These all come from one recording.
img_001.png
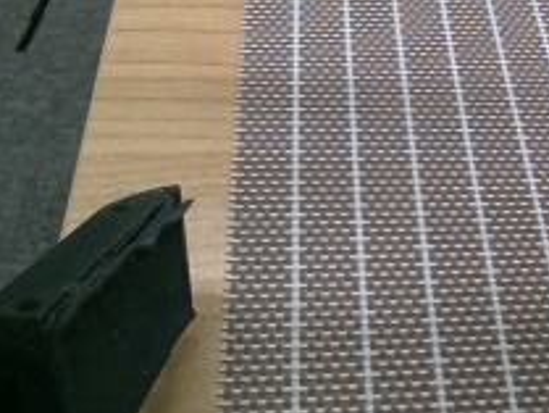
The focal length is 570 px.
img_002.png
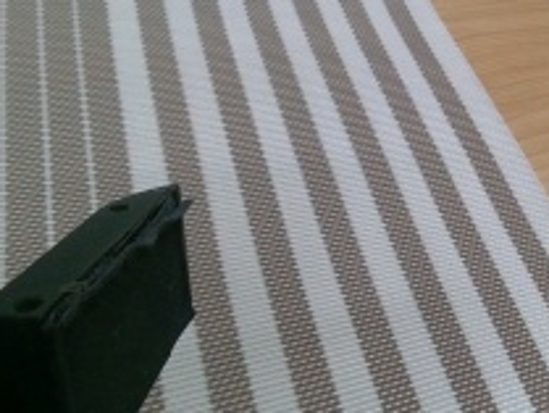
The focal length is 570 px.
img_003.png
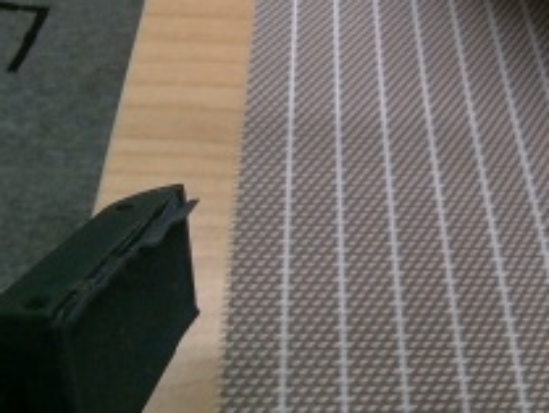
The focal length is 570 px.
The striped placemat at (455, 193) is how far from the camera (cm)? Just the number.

14.2

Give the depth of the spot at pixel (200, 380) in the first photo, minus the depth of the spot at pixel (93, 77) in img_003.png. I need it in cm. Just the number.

-95.8

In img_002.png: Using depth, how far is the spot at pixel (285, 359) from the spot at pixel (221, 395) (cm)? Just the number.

2.0

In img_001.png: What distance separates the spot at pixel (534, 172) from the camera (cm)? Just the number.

11.7

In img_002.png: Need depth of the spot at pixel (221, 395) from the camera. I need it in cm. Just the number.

16.3

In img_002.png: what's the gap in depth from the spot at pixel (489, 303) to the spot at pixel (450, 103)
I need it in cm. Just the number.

5.2

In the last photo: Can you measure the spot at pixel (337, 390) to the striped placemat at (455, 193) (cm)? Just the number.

5.8

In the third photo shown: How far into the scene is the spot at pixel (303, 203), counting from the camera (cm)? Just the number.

14.2

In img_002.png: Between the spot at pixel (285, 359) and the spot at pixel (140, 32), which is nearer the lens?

spot at pixel (285, 359)

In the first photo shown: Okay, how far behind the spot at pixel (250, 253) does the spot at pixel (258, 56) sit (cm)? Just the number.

2.3

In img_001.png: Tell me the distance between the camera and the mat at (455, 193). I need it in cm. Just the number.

11.7

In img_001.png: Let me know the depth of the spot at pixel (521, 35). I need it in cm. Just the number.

13.6

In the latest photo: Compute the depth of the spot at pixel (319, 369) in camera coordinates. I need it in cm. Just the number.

12.2

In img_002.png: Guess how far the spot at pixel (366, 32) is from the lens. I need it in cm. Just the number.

25.7

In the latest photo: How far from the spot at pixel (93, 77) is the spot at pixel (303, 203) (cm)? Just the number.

99.8

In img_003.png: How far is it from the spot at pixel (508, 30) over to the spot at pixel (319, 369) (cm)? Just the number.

12.3

